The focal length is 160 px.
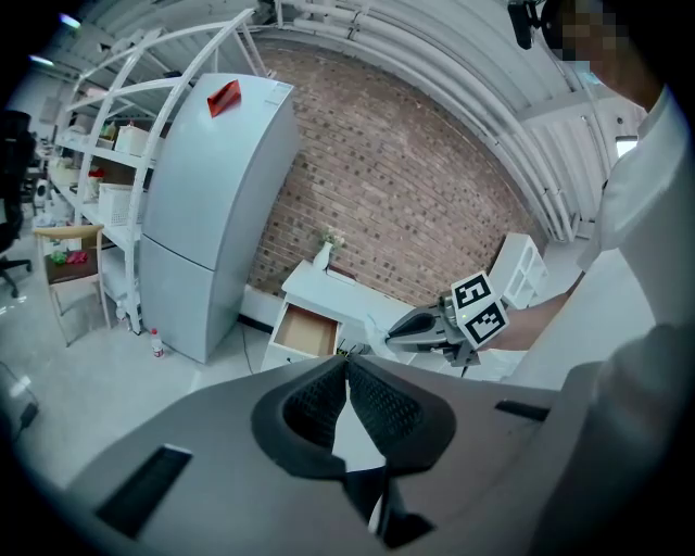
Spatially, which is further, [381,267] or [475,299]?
[381,267]

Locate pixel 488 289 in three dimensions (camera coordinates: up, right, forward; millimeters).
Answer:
(-21, 198, 191)

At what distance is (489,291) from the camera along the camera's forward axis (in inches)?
7.35

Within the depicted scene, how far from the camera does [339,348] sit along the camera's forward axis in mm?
1639

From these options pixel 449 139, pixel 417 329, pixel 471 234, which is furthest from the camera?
pixel 471 234

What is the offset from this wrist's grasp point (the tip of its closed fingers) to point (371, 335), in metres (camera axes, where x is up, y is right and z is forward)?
(-0.061, 0.036, 0.185)

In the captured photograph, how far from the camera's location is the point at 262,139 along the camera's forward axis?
0.55 m

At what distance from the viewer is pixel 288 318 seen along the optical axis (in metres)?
0.93

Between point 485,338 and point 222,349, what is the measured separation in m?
1.57

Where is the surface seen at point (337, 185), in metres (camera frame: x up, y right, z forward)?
(0.752, -0.095, 1.277)

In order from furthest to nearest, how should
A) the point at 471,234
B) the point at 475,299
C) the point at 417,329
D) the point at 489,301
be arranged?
the point at 471,234
the point at 417,329
the point at 475,299
the point at 489,301

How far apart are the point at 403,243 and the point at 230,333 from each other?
180.5 cm

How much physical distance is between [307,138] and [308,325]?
147.8 cm

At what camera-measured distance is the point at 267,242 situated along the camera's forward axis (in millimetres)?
1333

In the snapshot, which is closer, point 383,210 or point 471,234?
point 383,210

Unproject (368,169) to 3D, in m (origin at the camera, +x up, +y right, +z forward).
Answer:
(0.903, 0.174, 1.270)

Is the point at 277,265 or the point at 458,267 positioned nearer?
the point at 277,265

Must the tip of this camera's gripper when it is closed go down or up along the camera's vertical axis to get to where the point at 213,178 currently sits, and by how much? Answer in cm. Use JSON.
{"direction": "up", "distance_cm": 48.0}

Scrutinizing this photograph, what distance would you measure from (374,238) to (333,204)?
1.510ft

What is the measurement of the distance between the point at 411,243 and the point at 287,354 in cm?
138.1

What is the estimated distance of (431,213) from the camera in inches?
57.17

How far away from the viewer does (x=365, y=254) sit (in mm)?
1482

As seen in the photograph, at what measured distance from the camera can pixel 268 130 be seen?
54.7cm

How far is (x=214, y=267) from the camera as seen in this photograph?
0.68 meters

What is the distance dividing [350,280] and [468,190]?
1.60m

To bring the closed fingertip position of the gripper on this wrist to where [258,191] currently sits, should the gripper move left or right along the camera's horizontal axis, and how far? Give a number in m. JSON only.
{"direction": "left", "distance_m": 0.521}

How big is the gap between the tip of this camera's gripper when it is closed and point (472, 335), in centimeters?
19.4
